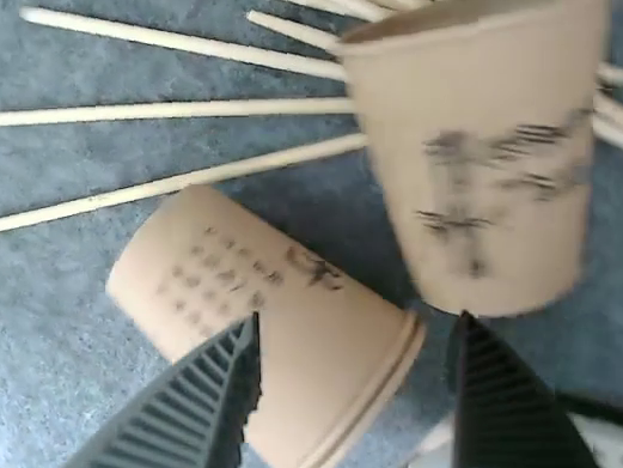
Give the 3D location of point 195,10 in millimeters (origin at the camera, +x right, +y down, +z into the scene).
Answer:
(-44, -85, 207)

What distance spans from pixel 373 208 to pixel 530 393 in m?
0.12

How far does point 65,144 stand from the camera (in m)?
0.22

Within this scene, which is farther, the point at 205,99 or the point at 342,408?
the point at 205,99

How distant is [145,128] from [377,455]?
16.7 cm

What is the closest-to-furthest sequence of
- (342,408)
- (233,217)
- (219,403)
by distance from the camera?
(219,403) < (342,408) < (233,217)

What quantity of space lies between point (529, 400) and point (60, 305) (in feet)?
0.67

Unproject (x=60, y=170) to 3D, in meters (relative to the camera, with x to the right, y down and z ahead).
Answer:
(-0.105, -0.027, 0.226)

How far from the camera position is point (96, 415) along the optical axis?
0.804 feet

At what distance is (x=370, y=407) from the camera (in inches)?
6.00

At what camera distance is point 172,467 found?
0.274ft

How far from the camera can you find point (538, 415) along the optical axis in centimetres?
9.2

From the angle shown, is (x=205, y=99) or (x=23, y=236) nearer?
(x=205, y=99)

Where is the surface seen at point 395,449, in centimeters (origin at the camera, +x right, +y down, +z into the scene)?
(3.5, 9.1, 22.8)

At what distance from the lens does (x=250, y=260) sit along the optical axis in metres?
0.18

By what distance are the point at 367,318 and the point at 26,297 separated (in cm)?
16.1

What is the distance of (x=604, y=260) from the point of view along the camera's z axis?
203 millimetres

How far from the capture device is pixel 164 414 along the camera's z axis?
0.310 ft

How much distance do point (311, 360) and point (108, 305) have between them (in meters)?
0.12

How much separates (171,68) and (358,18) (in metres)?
0.07

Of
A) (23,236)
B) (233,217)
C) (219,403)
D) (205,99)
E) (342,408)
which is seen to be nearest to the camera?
(219,403)

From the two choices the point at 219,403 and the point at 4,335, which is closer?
the point at 219,403

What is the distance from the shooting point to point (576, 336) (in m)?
0.21
